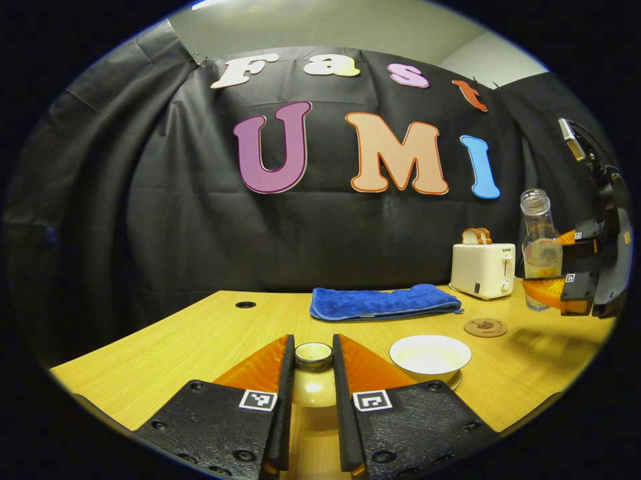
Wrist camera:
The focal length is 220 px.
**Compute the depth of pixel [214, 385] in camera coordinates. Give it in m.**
0.063 meters

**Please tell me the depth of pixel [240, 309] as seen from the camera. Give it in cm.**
47.9 centimeters

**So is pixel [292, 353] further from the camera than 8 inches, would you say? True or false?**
False

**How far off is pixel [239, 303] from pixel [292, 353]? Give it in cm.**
47.4 centimeters

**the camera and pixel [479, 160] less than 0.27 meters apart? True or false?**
False

